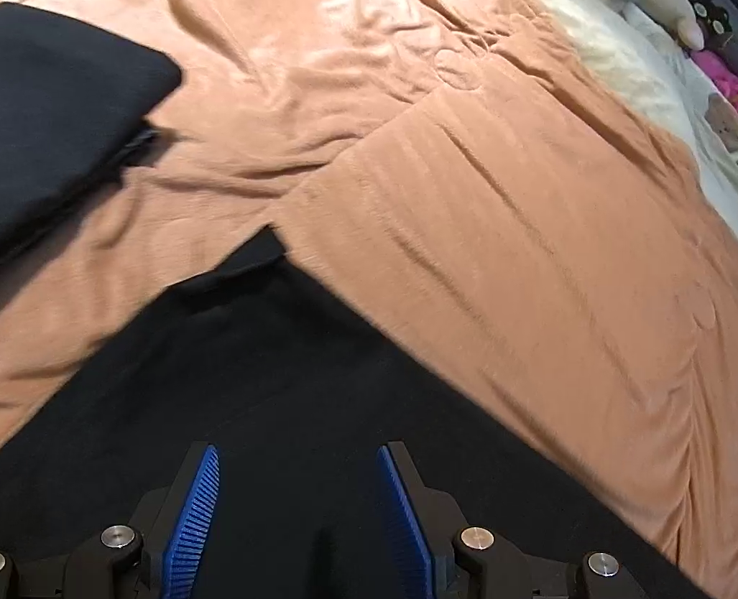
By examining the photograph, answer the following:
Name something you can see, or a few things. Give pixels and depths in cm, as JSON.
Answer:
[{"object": "orange bedspread", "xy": [504, 242], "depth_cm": 30.5}]

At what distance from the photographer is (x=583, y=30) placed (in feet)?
2.06

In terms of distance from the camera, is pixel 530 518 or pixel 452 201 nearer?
pixel 530 518

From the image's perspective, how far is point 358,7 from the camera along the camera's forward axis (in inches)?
14.83

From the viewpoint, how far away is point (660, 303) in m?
0.37

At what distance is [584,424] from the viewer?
25.3 centimetres

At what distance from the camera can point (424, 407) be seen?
0.652 feet

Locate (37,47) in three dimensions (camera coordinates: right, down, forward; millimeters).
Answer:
(-184, -156, 168)

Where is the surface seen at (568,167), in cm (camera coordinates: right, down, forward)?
(20.8, -13.5, 40.1)

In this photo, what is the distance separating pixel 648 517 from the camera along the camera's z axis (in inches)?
9.76

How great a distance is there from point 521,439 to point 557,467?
32mm

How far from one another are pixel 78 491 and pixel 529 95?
1.715ft

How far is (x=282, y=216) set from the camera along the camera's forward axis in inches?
9.34

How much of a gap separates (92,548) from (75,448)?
0.327 feet

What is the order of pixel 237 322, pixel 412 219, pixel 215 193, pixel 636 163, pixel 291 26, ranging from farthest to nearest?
pixel 636 163, pixel 291 26, pixel 412 219, pixel 215 193, pixel 237 322

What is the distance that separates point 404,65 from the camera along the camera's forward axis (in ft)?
1.25

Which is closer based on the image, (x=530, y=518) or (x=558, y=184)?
(x=530, y=518)

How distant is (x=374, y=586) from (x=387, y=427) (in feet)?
0.23
